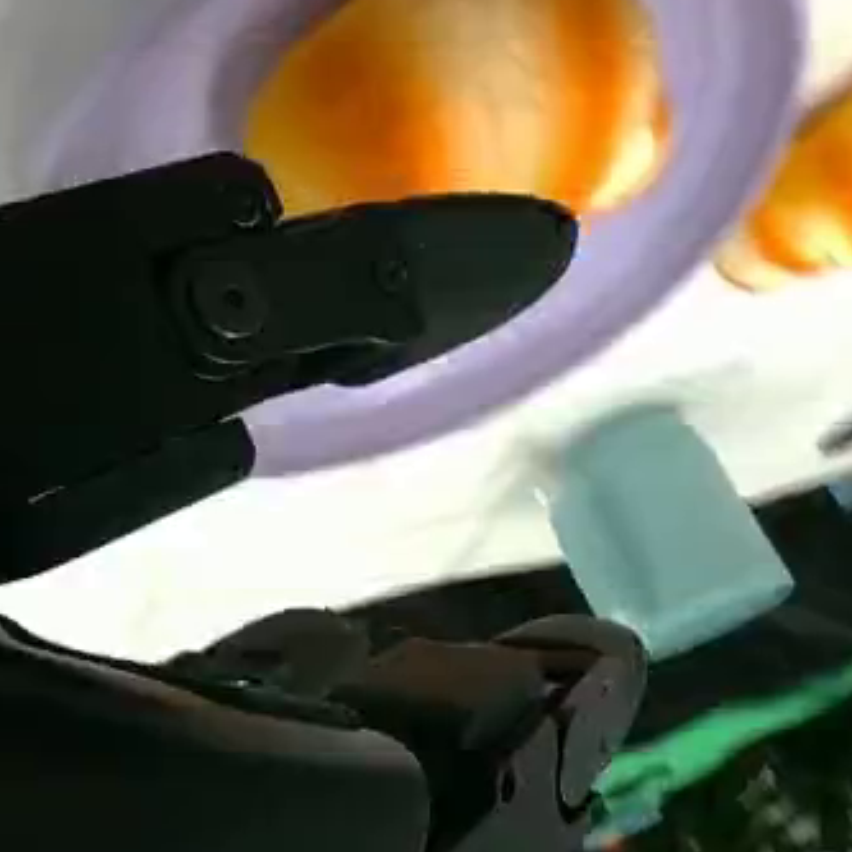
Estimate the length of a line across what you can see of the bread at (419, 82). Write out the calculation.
Actual span ≈ 8.1 cm
Opposite edges: (265, 81), (661, 85)
Span in pixels = √((661 − 265)² + (85 − 81)²) = 396 px
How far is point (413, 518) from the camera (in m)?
0.479
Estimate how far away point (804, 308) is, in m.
0.436
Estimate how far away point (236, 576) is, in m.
0.459
